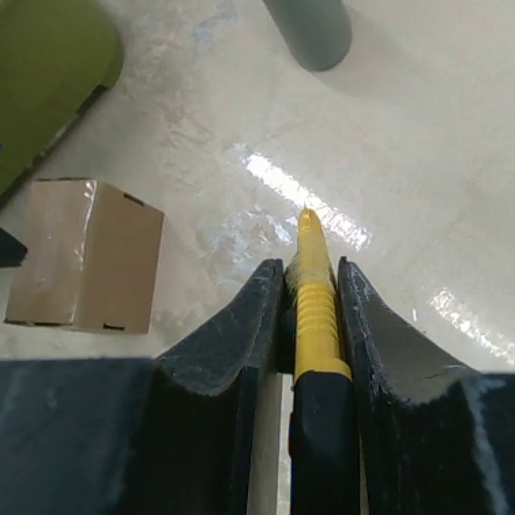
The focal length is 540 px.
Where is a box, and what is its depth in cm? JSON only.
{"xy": [85, 277], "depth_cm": 38.6}
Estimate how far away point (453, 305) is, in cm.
40.9
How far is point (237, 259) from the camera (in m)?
0.47
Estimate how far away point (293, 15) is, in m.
0.42
